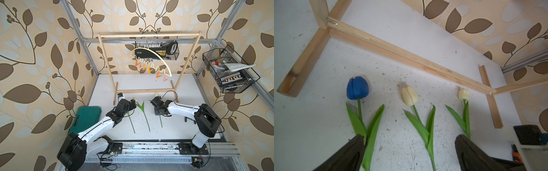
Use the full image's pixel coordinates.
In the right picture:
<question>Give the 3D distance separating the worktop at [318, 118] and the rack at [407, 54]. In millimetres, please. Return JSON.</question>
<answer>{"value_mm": 208}</answer>
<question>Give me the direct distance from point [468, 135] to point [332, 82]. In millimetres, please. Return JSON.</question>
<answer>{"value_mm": 375}</answer>
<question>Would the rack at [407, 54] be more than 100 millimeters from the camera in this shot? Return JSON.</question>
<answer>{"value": true}</answer>
